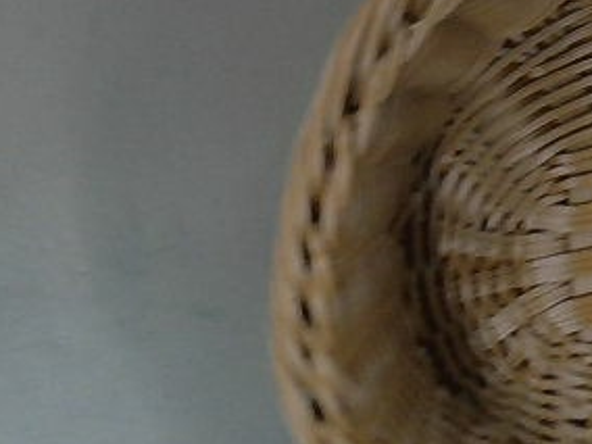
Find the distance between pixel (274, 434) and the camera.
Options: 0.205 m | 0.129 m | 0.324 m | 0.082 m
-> 0.324 m
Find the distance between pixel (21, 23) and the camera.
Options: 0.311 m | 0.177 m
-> 0.311 m
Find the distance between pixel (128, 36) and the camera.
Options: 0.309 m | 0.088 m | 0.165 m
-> 0.309 m
